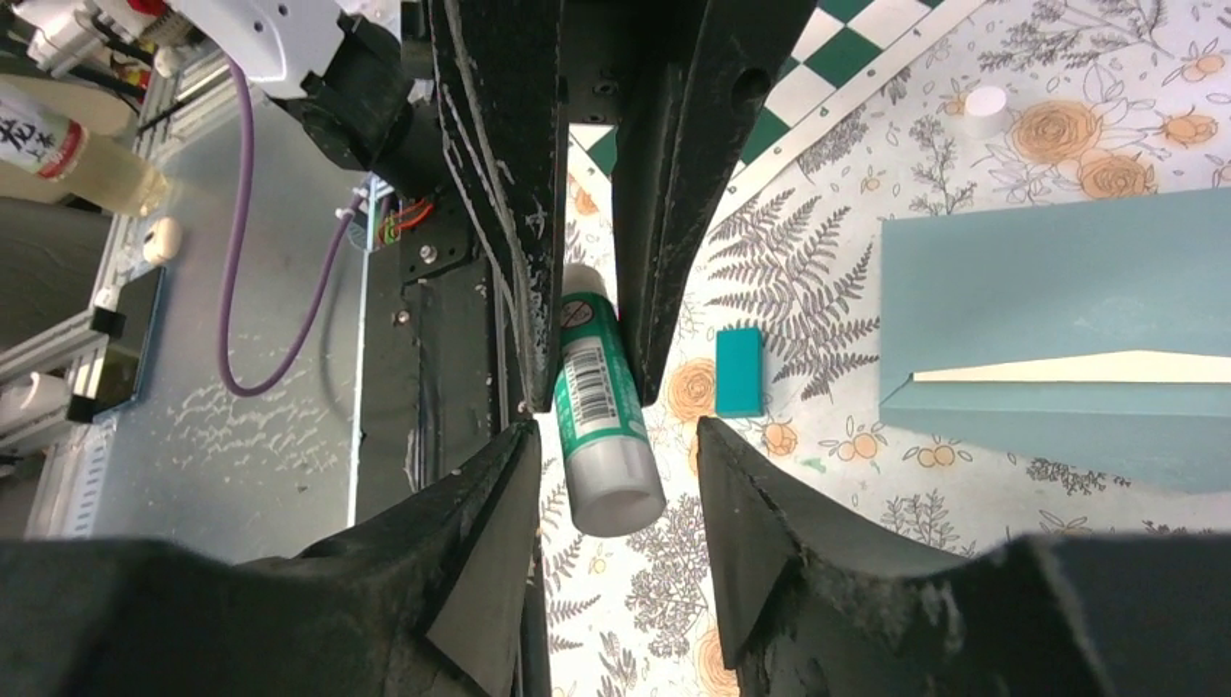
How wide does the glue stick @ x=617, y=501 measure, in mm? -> 18 mm or so.
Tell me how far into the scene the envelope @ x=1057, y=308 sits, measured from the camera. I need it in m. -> About 0.305 m.
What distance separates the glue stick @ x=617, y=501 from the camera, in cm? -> Roughly 12.4 cm.
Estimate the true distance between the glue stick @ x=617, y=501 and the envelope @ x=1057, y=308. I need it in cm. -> I get 28.5 cm.
